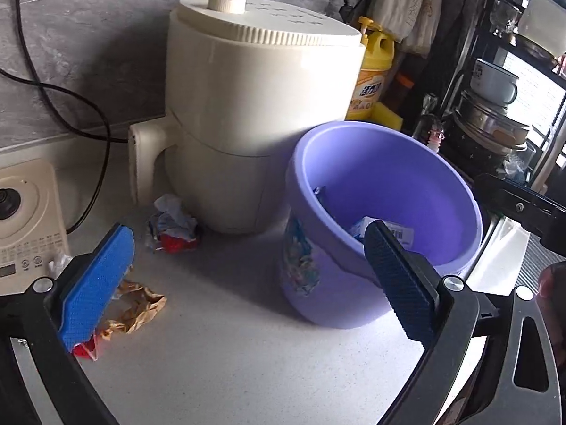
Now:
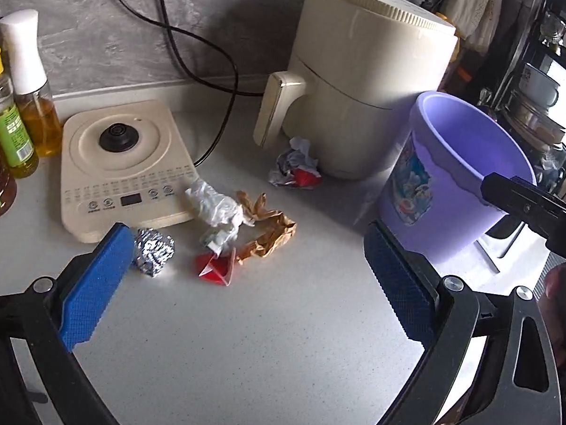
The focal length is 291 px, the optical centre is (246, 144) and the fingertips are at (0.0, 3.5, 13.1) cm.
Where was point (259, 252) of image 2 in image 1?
[120, 329]
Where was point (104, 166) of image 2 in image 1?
out of view
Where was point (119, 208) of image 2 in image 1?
out of view
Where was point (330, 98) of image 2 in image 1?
[197, 148]
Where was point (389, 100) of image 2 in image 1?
[264, 145]
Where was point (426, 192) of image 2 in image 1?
[311, 264]
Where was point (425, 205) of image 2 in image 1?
[313, 277]
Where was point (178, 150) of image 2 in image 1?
[52, 215]
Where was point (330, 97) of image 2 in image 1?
[196, 148]
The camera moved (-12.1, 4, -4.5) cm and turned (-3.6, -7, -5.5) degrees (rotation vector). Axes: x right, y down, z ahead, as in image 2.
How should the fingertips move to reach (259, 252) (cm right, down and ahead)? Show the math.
Match in image 1: (120, 329)
Lens distortion: too large to triangulate
Depth: about 29.2 cm
Right of the camera: about 1.4 cm
Down from the camera: about 11.4 cm
From the fingertips = (right, down, depth) - fingertips = (1.4, 11.4, 29.2) - (0.0, 3.5, 13.1) = (1.4, 7.9, 16.1) cm
Would the fingertips close on that exact spot? no
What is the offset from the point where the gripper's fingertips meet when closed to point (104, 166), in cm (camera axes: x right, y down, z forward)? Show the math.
Match in image 1: out of view, so can't triangulate
Depth: about 33.1 cm
Right of the camera: about -17.7 cm
Down from the camera: about 2.8 cm
From the fingertips = (right, down, depth) - fingertips = (-17.7, 2.8, 33.1) - (0.0, 3.5, 13.1) = (-17.7, -0.7, 20.0) cm
Would the fingertips close on that exact spot? no
